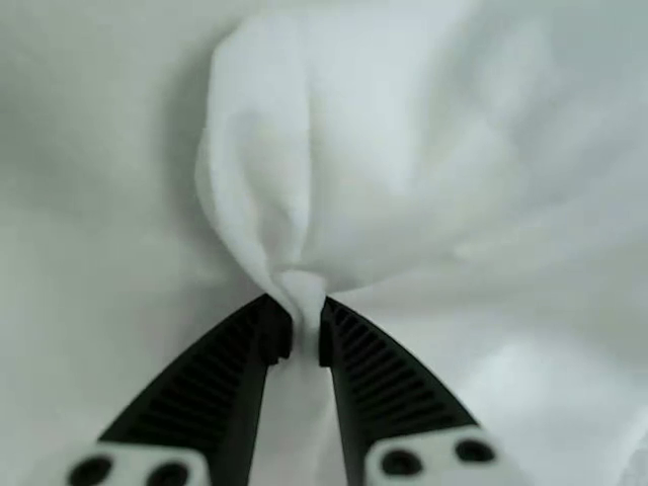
farther target (pixel (x=239, y=380), pixel (x=563, y=181)) - Pixel (x=563, y=181)
pixel (x=402, y=148) observed depth - 13.1 cm
foreground pick, pixel (x=492, y=469) vs pixel (x=369, y=227) - Pixel (x=492, y=469)
